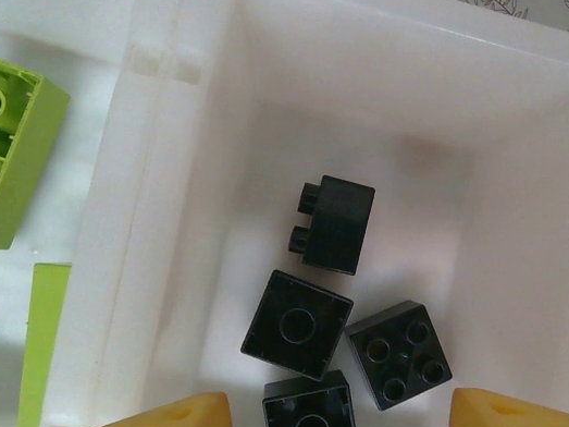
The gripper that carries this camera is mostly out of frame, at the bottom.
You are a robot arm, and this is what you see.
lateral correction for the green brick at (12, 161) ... left
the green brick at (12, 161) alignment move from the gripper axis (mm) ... left: 113, up: 38
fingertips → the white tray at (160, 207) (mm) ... 62
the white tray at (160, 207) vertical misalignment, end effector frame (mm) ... up: 39
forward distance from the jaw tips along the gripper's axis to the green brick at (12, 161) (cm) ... 7.6
